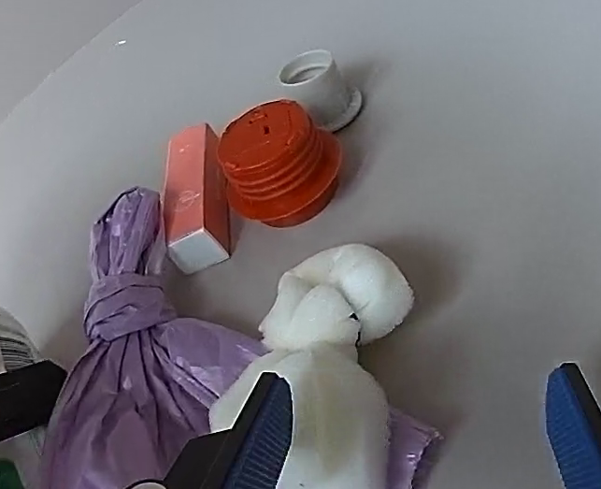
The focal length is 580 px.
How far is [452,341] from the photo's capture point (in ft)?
0.513

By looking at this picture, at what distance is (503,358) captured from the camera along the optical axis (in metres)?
0.146

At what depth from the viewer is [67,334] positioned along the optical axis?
0.228m

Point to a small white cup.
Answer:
(319,82)

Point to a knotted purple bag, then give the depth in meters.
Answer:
(129, 386), 0.172 meters

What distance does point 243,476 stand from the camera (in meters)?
0.092

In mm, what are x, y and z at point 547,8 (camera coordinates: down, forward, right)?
(-112, 236, 112)

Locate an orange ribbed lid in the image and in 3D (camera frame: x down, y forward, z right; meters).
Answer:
[283, 163], at (-0.027, 0.190, -0.006)

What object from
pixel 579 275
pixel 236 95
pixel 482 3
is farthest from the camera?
pixel 236 95

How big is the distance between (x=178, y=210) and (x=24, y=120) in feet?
0.916

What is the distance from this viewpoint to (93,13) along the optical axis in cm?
45.8

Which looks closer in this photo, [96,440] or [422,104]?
[96,440]

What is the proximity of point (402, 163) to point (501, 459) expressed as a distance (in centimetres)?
11.6

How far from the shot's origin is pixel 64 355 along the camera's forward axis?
0.221 meters

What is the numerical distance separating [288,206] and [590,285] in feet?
0.338

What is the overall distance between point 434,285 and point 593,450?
0.092 metres

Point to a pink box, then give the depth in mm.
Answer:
(197, 194), 214 mm

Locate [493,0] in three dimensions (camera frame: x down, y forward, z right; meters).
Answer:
(-0.123, 0.257, 0.092)

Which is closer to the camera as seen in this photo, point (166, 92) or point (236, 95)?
point (236, 95)

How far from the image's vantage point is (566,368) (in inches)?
4.12

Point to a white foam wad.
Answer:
(334, 358)

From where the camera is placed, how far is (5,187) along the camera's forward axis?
1.148 feet
